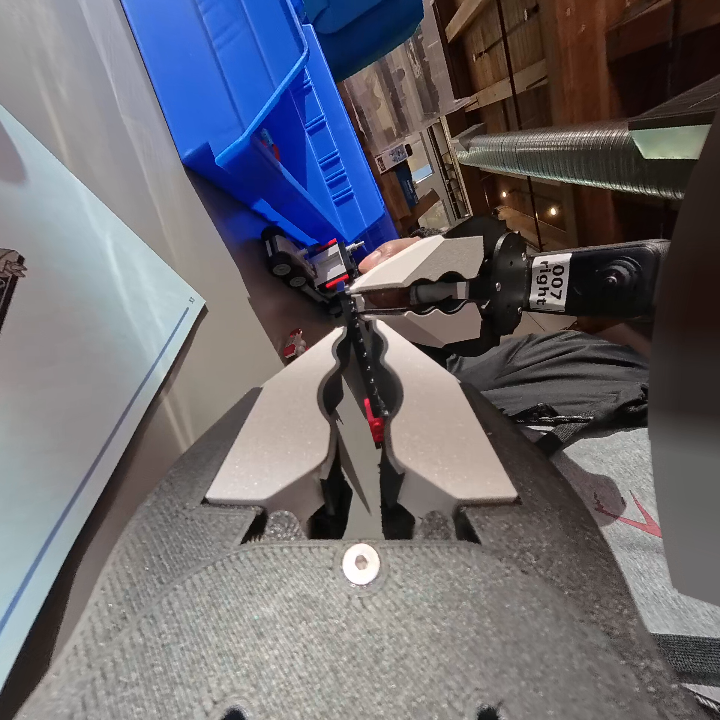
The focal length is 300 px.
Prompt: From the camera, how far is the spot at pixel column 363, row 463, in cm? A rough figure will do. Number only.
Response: 29

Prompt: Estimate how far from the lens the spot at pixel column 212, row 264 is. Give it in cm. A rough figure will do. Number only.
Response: 19

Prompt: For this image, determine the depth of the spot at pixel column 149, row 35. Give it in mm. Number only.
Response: 192

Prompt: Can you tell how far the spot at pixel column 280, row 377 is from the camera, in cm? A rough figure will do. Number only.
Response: 10

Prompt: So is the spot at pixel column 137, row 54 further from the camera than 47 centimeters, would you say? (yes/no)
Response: No

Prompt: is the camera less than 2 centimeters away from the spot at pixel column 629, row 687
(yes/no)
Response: No

